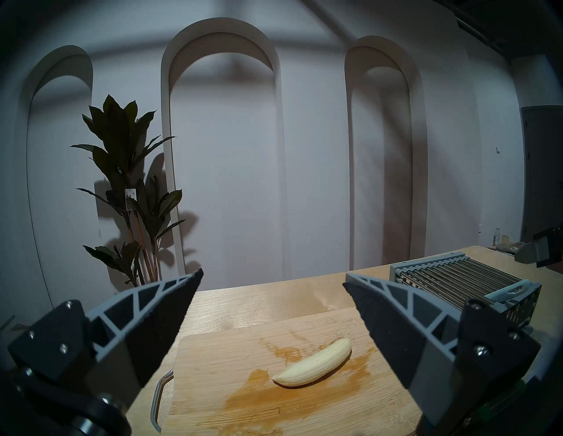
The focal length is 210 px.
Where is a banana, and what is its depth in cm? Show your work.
Location: (313, 364)
Edge pixels: (309, 356), (321, 378)
Apparent size = √((321 - 309)² + (378 - 356)²) = 25 px
Actual size ≈ 3.2 cm
Distance = focal length × actual size / apparent size = 210 × 3.2 / 25 = 26.9 cm
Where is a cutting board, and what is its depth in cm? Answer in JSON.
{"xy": [213, 350], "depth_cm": 32.2}
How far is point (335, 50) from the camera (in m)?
1.453
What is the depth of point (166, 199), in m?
1.302
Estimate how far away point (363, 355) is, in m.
0.293
